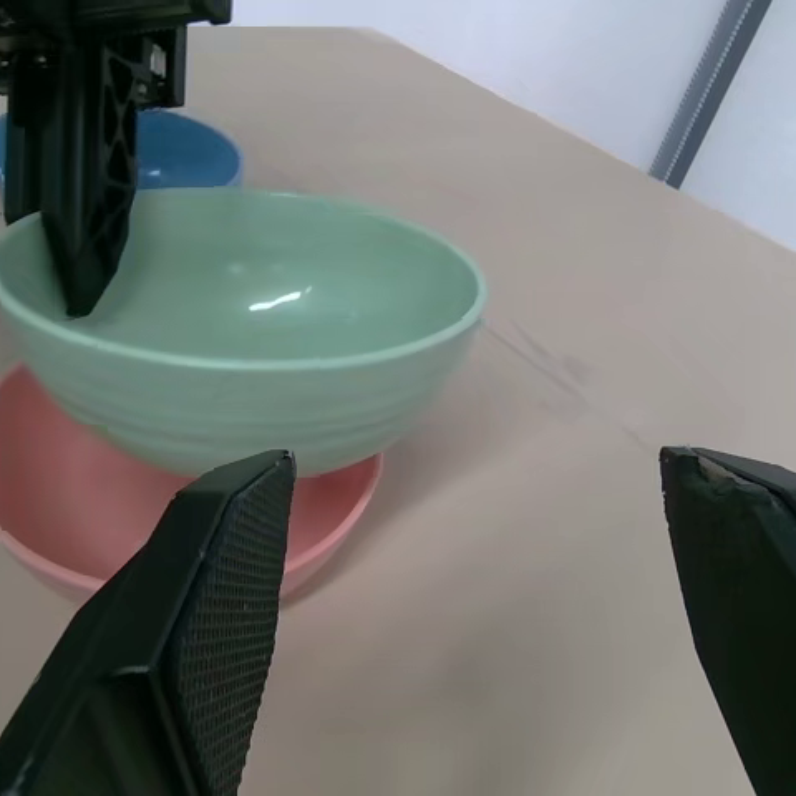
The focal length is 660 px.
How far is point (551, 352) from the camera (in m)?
0.399
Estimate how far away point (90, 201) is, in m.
0.189
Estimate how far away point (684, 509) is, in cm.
9.0
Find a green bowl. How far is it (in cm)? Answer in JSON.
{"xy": [262, 322], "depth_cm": 25.3}
